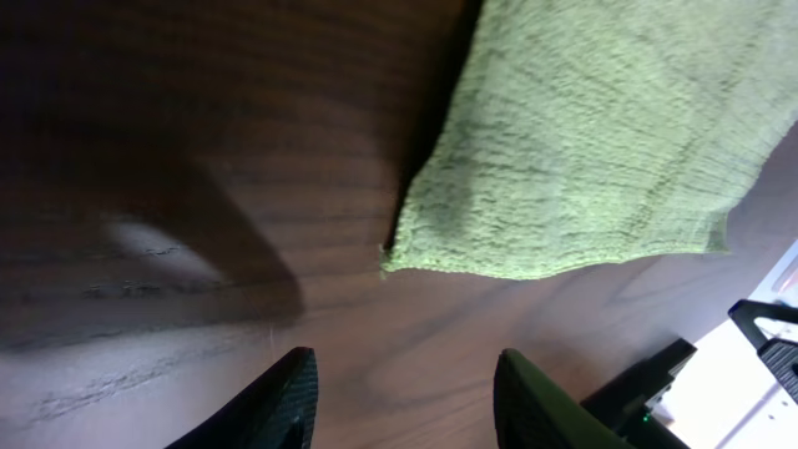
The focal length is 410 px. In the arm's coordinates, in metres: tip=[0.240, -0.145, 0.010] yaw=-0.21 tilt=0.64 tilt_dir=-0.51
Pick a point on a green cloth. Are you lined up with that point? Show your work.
Green cloth: pixel (621, 117)
Spot straight below the gripper: (349, 308)
Gap right in the image ≈ 0.103 m
Gap up in the image ≈ 0.033 m
Image right, in the arm's axes = (cos(yaw), sin(yaw)) = (cos(-0.21), sin(-0.21)) = (0.978, -0.208)
Image up, in the arm's axes = (-sin(yaw), cos(yaw)) = (0.208, 0.978)
Move = gap right × image right + gap up × image up = 0.103 × (0.978, -0.208) + 0.033 × (0.208, 0.978) = (0.108, 0.011) m
Goal = tip + move = (0.240, -0.145) + (0.108, 0.011) = (0.348, -0.134) m
Length of the move = √(0.108² + 0.011²) = 0.109 m
Lined up (within 0.02 m)? 0.109 ≥ 0.02, so no
